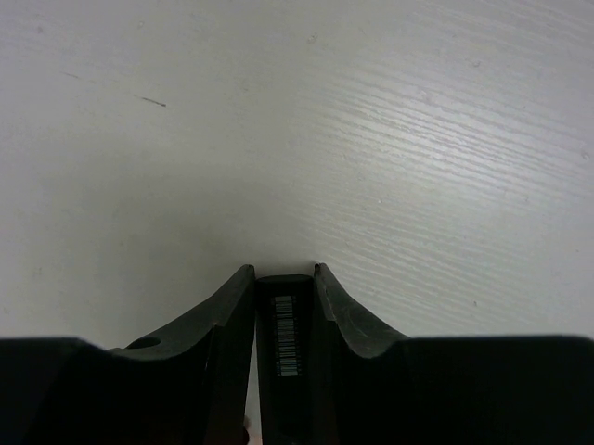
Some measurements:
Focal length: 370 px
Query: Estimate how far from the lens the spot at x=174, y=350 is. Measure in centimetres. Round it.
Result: roughly 7 centimetres
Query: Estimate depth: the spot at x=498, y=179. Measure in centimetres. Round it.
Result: roughly 15 centimetres
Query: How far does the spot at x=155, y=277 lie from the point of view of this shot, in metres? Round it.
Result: roughly 0.15 metres
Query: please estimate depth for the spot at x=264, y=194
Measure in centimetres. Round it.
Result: roughly 15 centimetres
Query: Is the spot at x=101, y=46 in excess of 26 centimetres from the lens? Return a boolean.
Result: false
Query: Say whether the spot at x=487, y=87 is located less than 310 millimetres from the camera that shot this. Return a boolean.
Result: true
